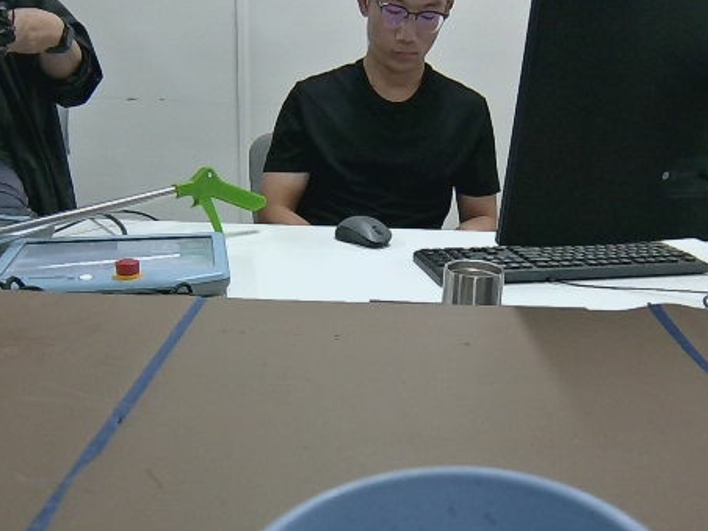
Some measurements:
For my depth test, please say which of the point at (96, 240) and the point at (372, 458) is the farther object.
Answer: point at (96, 240)
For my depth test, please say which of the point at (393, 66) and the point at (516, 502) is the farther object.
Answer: point at (393, 66)
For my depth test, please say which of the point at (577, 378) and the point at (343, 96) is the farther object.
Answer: point at (343, 96)
